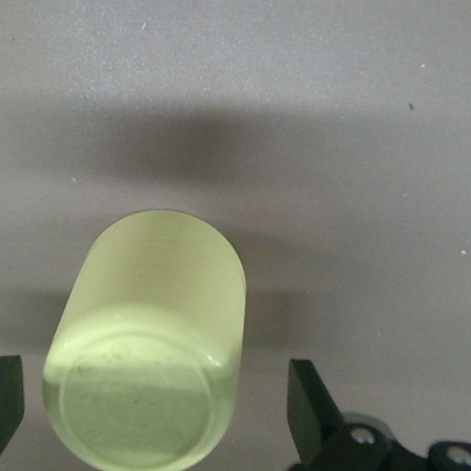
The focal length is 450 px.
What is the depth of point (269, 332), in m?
0.21
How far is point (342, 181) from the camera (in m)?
0.20
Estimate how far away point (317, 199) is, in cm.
19.7
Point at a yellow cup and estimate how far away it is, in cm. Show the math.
Location: (141, 366)
Endpoints: (55, 334), (241, 354)
Apparent size = sqrt((241 - 55)**2 + (354 - 334)**2) = 187 px
True size ~ 5.5 cm
Depth = focal length * true size / apparent size = 450 * 5.5 / 187 = 13.2 cm
